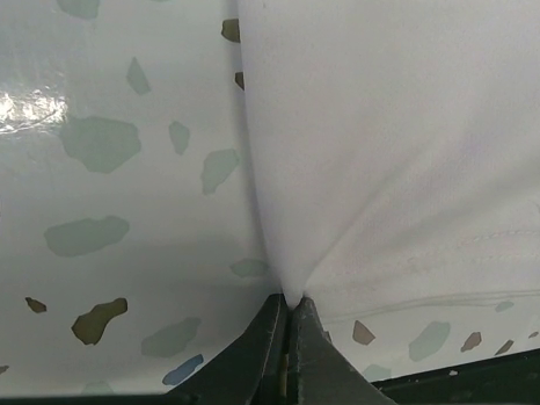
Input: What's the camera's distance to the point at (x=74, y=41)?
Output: about 0.108 m
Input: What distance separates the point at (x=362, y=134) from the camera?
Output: about 0.129 m
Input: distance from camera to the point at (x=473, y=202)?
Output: about 0.149 m
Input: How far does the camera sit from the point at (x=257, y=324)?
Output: about 0.115 m
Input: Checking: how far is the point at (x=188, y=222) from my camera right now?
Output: about 0.131 m
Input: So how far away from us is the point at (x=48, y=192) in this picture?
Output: about 0.120 m
